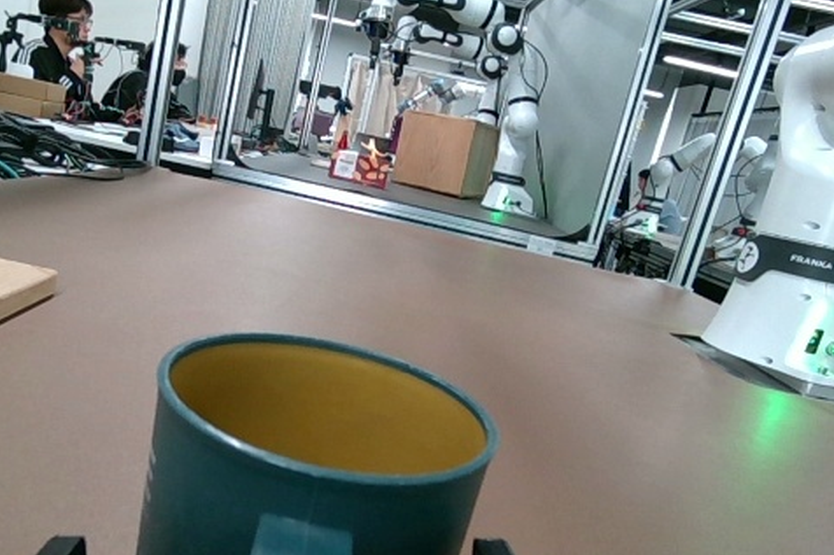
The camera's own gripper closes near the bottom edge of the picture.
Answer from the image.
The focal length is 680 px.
sideways and up-down fingertip shift to the cup at <316, 471> ... 9 mm right, 36 mm up
